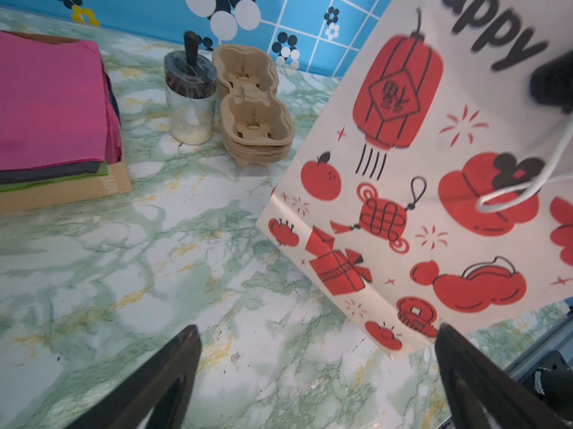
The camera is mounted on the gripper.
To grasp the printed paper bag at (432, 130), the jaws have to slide right.
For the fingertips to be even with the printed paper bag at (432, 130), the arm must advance 9 cm.
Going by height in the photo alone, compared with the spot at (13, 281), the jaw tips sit lower.
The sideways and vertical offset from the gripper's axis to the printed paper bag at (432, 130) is 7 cm right and 6 cm up.
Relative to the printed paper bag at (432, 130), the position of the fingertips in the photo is lower.
